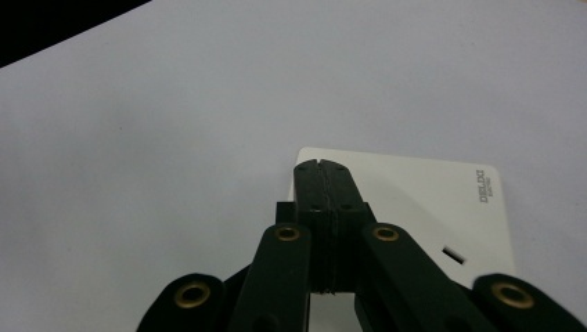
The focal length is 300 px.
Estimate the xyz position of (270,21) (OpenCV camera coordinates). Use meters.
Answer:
(-0.018, -0.117, 0.242)

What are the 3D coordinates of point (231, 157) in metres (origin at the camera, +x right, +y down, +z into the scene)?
(-0.035, -0.005, 0.175)

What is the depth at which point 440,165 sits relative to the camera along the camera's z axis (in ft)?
0.42

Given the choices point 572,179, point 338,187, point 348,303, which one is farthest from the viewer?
point 572,179

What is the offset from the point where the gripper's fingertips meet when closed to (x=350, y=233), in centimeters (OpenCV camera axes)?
(0.6, 1.1, -3.5)

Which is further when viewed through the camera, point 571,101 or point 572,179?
point 571,101

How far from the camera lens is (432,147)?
0.529 feet

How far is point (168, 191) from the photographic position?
16.8 centimetres

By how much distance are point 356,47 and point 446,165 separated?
12.0 cm

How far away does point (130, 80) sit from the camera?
8.85 inches

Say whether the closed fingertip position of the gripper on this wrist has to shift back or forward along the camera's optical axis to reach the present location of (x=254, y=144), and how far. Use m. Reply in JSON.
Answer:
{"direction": "forward", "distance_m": 0.065}

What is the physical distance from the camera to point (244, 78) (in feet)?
0.69

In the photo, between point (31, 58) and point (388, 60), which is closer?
point (388, 60)

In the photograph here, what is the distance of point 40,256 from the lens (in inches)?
6.14

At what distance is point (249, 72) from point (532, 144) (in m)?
0.17

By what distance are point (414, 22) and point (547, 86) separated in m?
0.09

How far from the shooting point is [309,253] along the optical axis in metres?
0.06

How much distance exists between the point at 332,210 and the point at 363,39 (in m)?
0.18

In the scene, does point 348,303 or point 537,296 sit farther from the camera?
point 348,303

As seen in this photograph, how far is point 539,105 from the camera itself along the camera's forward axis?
0.546ft

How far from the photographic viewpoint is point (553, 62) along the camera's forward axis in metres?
0.18

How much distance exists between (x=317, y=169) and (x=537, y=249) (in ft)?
0.35

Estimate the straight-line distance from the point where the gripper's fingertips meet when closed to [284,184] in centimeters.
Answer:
5.0

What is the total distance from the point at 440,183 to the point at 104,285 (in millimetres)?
161

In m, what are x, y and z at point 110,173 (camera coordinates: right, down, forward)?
(-0.110, 0.005, 0.180)

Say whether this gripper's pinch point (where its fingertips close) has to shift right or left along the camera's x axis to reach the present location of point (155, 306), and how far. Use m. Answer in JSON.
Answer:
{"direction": "left", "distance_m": 0.033}

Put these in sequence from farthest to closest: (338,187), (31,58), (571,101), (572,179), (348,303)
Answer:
1. (31,58)
2. (571,101)
3. (572,179)
4. (348,303)
5. (338,187)
